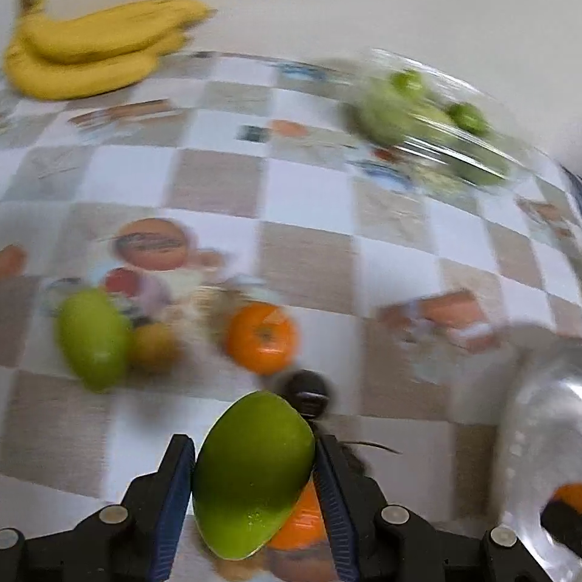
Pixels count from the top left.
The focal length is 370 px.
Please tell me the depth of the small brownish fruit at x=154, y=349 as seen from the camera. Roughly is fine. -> ~7 inches
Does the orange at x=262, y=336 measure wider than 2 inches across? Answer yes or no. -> no
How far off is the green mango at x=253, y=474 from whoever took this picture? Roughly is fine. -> ~4 inches
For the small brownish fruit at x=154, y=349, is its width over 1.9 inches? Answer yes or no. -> no
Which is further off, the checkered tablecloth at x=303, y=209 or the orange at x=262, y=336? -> the checkered tablecloth
